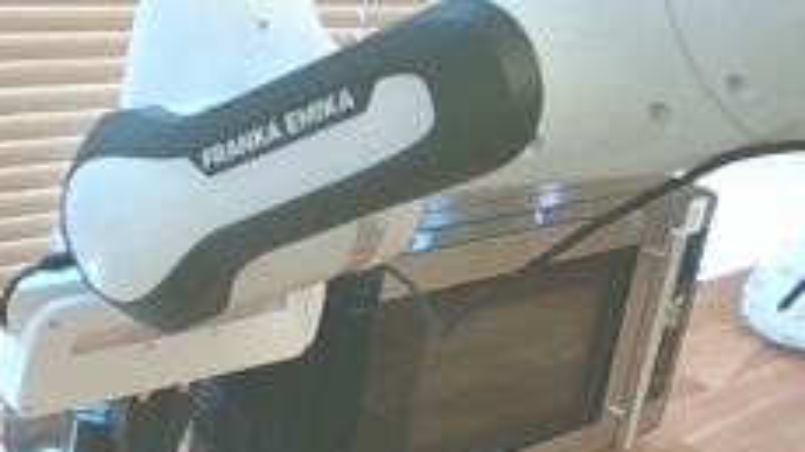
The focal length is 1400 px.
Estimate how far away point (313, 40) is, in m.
0.671
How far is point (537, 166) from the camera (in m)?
0.503
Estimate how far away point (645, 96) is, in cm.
47.6
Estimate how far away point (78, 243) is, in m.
0.611
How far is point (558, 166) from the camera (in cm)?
50.3
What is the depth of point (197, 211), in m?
0.571
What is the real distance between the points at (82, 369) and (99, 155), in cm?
19.6
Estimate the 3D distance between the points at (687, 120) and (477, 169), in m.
0.075
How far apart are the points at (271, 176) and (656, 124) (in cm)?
15.1
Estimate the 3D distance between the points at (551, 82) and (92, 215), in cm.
21.8
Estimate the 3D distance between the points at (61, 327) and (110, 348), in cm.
3.8
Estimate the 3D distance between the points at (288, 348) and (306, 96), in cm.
34.8
